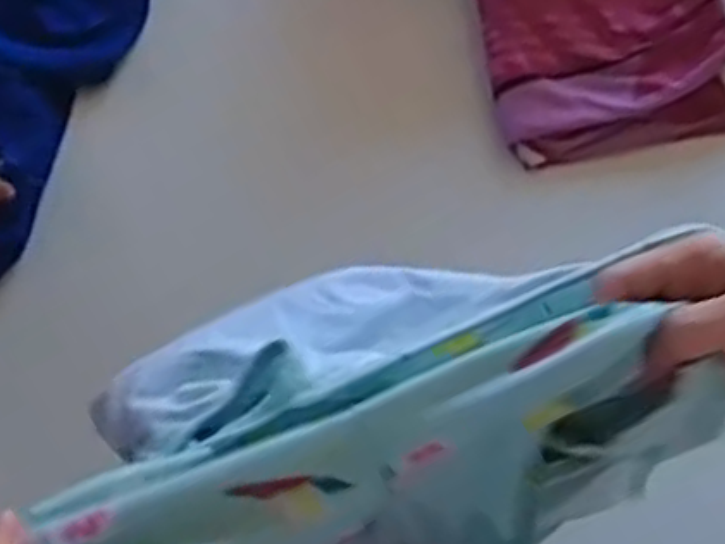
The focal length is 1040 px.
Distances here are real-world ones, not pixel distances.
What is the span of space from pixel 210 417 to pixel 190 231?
1.008ft

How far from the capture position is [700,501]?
0.702m

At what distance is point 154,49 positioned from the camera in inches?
30.37

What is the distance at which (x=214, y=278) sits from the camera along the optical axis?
725mm

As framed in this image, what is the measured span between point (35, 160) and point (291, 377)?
0.404 metres

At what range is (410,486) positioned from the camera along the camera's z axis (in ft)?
1.273

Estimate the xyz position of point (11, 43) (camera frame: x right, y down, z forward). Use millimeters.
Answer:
(-262, -166, 797)

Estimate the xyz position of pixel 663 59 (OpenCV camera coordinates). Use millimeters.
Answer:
(214, -148, 777)

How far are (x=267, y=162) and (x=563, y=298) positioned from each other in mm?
365

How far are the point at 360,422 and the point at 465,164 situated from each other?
414 millimetres

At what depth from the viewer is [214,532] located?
1.192 ft

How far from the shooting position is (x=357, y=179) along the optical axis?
73.6 cm

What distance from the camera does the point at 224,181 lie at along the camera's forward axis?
0.735m

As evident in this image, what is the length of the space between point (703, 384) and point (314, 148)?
1.337 ft

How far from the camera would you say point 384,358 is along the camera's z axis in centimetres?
42.7

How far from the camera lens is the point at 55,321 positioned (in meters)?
0.722

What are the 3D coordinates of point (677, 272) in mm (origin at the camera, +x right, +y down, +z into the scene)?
(116, 2, 392)

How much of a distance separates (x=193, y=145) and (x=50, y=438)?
0.225 metres
